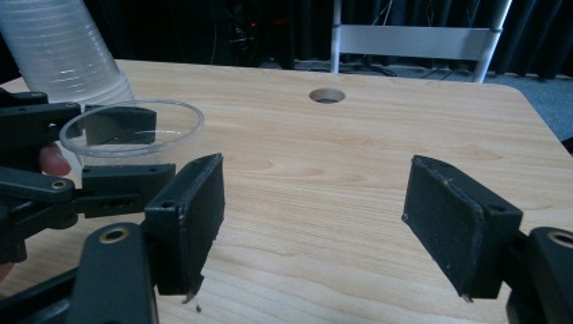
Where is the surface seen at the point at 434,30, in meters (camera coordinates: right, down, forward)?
(0.739, -0.654, 1.452)

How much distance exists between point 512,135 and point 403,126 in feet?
0.36

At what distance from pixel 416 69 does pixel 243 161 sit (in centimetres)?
201.2

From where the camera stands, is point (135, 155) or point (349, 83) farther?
point (349, 83)

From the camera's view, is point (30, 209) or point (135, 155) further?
point (135, 155)

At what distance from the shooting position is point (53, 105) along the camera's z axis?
165mm

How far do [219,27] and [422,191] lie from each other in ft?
5.21

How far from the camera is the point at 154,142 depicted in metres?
0.20

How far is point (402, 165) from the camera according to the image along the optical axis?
0.28 m

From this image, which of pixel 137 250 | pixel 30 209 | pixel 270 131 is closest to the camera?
pixel 137 250

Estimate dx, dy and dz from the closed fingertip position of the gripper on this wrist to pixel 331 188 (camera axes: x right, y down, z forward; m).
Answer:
(0.031, 0.017, 0.145)

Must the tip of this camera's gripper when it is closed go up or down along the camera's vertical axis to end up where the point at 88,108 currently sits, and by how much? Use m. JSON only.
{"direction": "up", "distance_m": 0.038}

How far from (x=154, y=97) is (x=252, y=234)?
12.00 inches

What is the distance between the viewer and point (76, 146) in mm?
149

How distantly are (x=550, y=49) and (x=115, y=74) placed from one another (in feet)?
7.60

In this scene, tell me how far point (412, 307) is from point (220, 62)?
1.59 meters

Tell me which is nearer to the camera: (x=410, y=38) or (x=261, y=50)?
(x=410, y=38)

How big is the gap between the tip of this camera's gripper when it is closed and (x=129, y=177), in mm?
81

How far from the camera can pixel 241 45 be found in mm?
1790

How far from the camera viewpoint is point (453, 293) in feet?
0.58

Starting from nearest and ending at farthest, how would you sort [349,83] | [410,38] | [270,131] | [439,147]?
1. [439,147]
2. [270,131]
3. [349,83]
4. [410,38]

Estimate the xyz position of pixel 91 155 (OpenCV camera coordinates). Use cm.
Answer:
(-9.9, -0.3, 14.8)

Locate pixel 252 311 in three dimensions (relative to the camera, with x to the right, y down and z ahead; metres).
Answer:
(-0.020, 0.090, 0.175)

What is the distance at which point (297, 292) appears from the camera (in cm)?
18.4

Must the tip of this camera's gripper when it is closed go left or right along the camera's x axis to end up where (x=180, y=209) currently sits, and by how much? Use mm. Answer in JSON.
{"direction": "left", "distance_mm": 33}

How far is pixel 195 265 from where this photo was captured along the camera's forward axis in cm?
7.6

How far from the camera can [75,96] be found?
0.21m
